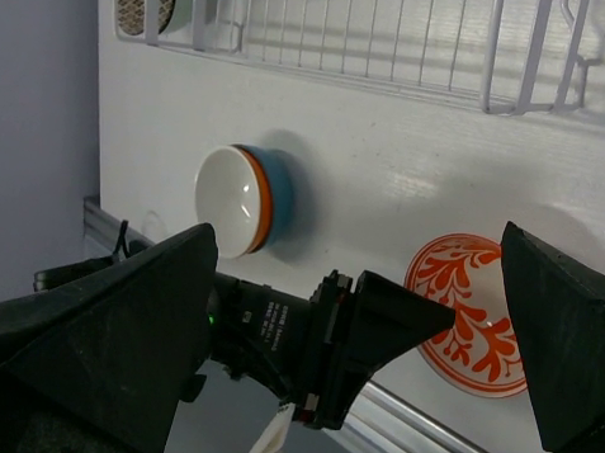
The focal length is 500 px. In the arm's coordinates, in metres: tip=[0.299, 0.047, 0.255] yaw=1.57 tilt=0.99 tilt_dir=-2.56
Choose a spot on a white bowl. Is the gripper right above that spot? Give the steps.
White bowl: pixel (227, 189)
Where the gripper would land: (603, 172)
Offset right in the image ≈ -0.386 m
Offset up in the image ≈ -0.042 m
Image right, in the arm's axes = (cos(yaw), sin(yaw)) = (cos(1.57), sin(1.57)) = (0.001, 1.000)
Image up, in the arm's axes = (-sin(yaw), cos(yaw)) = (-1.000, 0.001)
Move = offset right · image right + offset up · image up = -0.386 · (0.001, 1.000) + (-0.042) · (-1.000, 0.001) = (0.042, -0.386) m
Target = tip + move = (0.299, 0.047) + (0.042, -0.386) = (0.341, -0.339) m
Length of the move = √(0.042² + (-0.386)²) = 0.388 m
Lined up (within 0.02 m)? 0.388 ≥ 0.02, so no
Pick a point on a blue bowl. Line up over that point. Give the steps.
Blue bowl: pixel (275, 169)
Where the gripper would land: (603, 172)
Offset right in the image ≈ -0.311 m
Offset up in the image ≈ -0.015 m
Image right, in the arm's axes = (cos(yaw), sin(yaw)) = (cos(1.57), sin(1.57)) = (0.001, 1.000)
Image up, in the arm's axes = (-sin(yaw), cos(yaw)) = (-1.000, 0.001)
Move = offset right · image right + offset up · image up = -0.311 · (0.001, 1.000) + (-0.015) · (-1.000, 0.001) = (0.015, -0.311) m
Target = tip + move = (0.299, 0.047) + (0.015, -0.311) = (0.314, -0.264) m
Length of the move = √(0.015² + (-0.311)²) = 0.311 m
Lined up before the move (within 0.02 m)? 0.311 ≥ 0.02, so no
